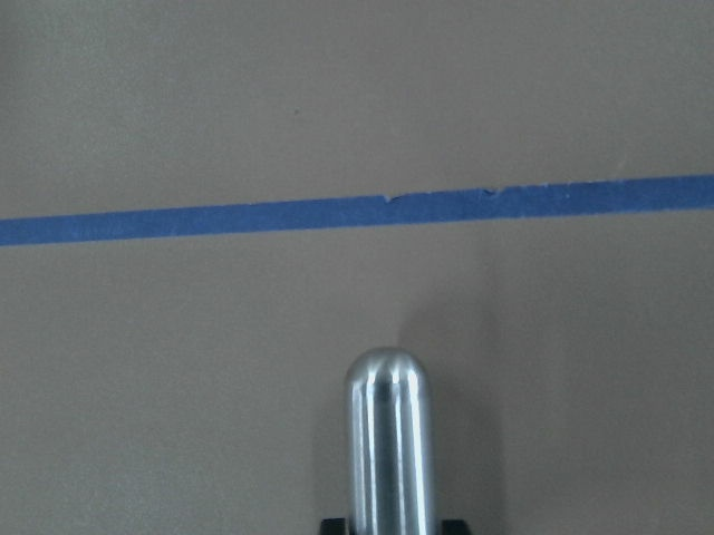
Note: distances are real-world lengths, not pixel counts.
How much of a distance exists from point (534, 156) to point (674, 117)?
40 millimetres

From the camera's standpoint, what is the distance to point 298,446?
0.569 ft

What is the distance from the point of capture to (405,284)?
6.54 inches

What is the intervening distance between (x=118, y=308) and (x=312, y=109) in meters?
0.10

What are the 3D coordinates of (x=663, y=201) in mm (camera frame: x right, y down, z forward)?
(90, -20, 152)

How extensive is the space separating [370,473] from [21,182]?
16.4 centimetres

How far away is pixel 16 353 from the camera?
0.19 meters

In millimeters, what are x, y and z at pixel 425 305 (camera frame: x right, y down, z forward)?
(22, 11, 165)

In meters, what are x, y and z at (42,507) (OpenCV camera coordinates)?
(-0.117, 0.089, 0.192)

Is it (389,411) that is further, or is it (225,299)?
(225,299)

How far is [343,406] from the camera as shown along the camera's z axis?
0.559ft

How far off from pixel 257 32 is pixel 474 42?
72 mm

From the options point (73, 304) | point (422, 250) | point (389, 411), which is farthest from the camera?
point (73, 304)

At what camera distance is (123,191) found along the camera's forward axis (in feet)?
0.60

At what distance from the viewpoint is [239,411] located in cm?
17.7

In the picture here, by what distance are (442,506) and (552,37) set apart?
0.15m

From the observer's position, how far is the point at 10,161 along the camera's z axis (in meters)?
0.19

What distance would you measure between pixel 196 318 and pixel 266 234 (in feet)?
0.12

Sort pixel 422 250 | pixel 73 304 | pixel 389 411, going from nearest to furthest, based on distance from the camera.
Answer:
1. pixel 389 411
2. pixel 422 250
3. pixel 73 304

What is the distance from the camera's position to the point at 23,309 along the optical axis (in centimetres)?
19.3

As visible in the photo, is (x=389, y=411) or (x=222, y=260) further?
(x=222, y=260)

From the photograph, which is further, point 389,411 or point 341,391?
point 341,391

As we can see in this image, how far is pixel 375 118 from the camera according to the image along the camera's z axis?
0.549 feet
